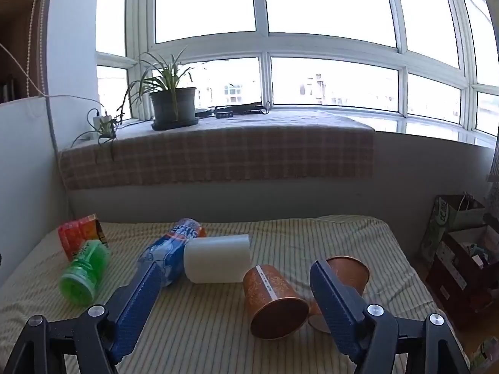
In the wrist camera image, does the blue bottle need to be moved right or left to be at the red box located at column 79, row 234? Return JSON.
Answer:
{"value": "left"}
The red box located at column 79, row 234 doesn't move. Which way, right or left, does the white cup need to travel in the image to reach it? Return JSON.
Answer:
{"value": "left"}
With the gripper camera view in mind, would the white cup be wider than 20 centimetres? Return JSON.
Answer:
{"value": false}
